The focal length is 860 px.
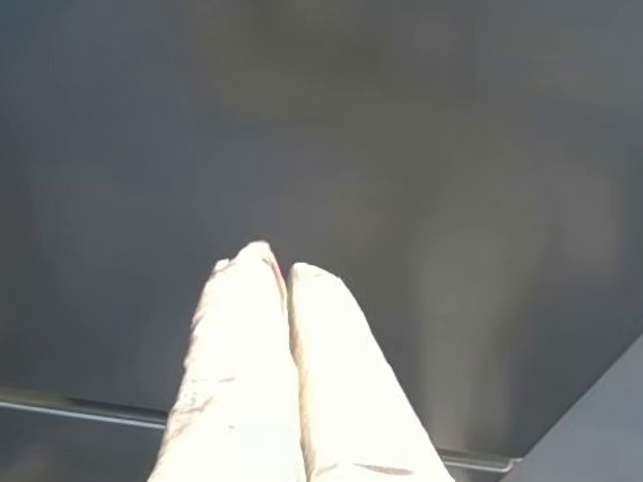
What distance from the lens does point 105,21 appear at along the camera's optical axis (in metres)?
0.207

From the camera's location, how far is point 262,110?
227 mm

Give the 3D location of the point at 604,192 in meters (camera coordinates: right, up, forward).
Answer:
(0.074, 0.012, 0.244)

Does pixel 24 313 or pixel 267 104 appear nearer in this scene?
pixel 267 104

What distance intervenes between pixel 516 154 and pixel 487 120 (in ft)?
0.048

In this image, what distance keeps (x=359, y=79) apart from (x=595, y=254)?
0.311ft

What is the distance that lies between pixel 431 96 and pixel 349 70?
0.071 feet

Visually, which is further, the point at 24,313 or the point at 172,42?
the point at 24,313

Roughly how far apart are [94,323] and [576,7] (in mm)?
198

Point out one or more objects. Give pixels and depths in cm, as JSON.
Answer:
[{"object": "grey panel", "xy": [12, 109], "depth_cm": 23.1}]

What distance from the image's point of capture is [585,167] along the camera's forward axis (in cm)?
23.7

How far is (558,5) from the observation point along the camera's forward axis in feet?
0.653

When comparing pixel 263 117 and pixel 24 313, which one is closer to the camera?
pixel 263 117

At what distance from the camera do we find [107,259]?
282 mm

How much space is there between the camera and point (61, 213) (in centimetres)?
26.5

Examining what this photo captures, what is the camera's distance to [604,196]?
0.245m

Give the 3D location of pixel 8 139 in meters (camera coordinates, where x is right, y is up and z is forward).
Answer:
(-0.090, 0.029, 0.241)

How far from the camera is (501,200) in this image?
0.816ft
